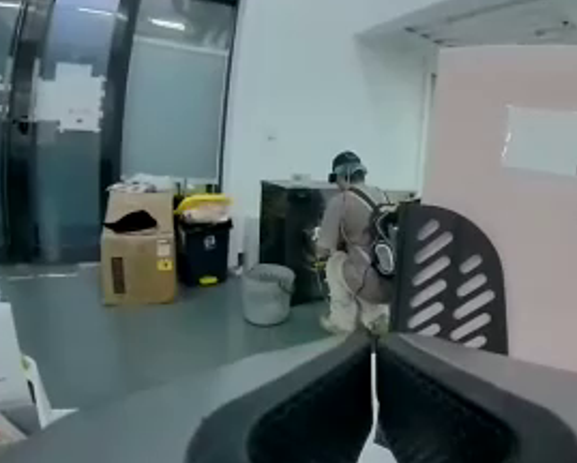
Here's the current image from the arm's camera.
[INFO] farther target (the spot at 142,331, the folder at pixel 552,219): spot at 142,331
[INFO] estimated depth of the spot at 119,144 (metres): 2.70
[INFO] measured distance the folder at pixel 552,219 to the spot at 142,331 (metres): 2.18
